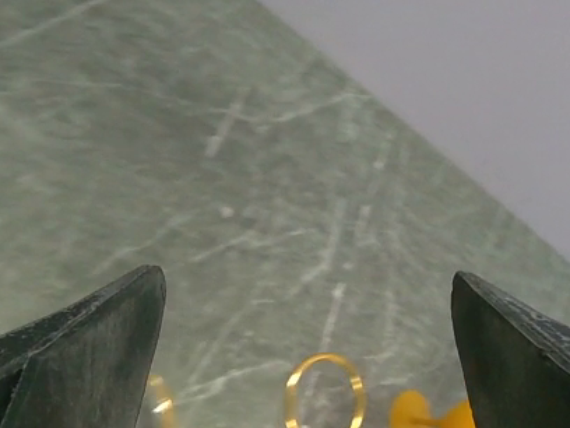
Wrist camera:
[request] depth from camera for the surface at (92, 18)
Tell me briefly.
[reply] The depth is 57.0 centimeters.
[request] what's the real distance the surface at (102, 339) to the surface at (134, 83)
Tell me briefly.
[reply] 51.1 centimeters
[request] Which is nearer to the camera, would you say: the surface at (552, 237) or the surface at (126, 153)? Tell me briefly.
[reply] I'd say the surface at (126, 153).
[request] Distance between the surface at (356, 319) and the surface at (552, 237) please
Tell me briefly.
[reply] They're about 46.2 centimeters apart.
